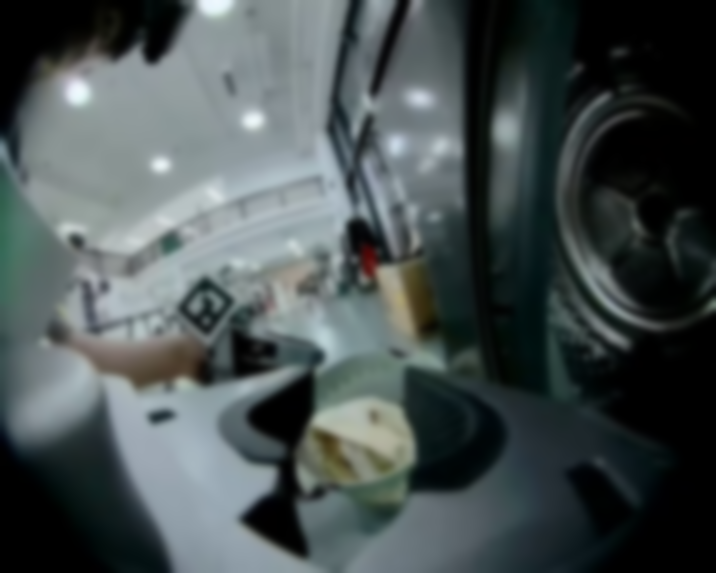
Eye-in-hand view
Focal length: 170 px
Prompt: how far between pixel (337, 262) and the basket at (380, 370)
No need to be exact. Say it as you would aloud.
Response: Four hundred ten centimetres.

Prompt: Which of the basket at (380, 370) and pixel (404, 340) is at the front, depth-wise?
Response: The basket at (380, 370).

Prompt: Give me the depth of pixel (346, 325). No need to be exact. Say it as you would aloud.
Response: One hundred seventy-eight centimetres.

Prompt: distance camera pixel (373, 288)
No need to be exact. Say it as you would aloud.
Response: Three hundred eleven centimetres.

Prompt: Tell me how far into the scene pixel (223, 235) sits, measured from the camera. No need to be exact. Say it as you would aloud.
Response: Four hundred two centimetres.

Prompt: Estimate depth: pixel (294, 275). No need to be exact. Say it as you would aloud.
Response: Five hundred fifty-five centimetres.

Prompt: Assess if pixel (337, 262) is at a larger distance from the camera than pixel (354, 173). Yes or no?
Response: Yes.

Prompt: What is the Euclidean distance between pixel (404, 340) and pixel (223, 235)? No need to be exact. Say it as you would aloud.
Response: Five hundred forty-two centimetres.

